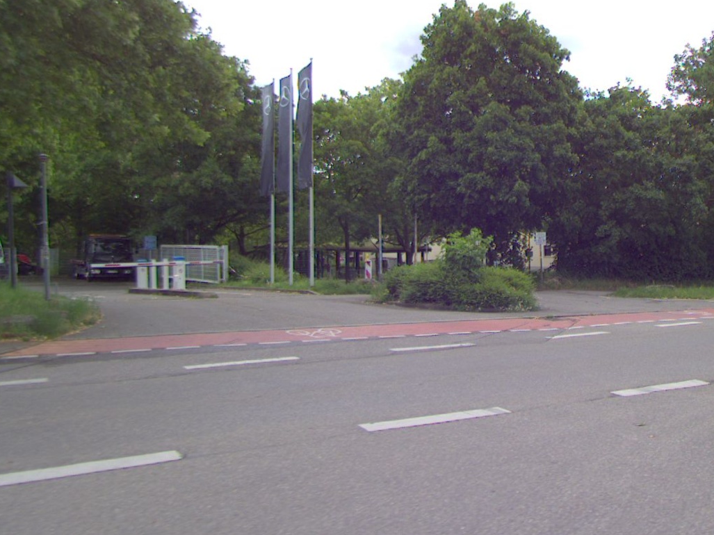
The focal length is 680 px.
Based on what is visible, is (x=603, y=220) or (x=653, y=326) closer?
(x=653, y=326)

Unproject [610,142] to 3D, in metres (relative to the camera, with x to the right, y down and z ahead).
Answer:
(11.42, -5.43, 29.42)

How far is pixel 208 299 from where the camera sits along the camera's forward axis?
796 inches

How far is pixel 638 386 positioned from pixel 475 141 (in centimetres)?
2094

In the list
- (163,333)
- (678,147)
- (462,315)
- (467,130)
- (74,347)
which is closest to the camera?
(74,347)

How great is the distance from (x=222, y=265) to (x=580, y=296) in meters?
18.6

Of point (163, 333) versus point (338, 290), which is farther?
point (338, 290)

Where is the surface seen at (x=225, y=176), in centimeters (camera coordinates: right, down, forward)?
(-637, -441, 3597)

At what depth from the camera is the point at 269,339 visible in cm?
1158

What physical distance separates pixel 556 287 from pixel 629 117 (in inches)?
424

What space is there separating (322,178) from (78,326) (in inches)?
1597

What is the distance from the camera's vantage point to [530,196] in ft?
101

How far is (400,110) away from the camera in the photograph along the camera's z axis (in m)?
32.6

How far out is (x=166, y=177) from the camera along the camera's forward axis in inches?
1449

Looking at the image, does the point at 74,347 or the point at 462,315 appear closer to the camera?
the point at 74,347

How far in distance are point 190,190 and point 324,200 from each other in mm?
8559

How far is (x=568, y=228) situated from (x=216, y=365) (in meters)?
23.5

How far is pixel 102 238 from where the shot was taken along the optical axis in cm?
4467

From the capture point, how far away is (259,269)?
31.4 m

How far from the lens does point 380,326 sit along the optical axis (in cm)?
1354

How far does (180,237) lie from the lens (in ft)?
137

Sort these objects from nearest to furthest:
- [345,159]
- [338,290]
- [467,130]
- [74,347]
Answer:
[74,347] → [338,290] → [467,130] → [345,159]

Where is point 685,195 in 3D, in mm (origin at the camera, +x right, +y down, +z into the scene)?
(14472, -3063, 28248)
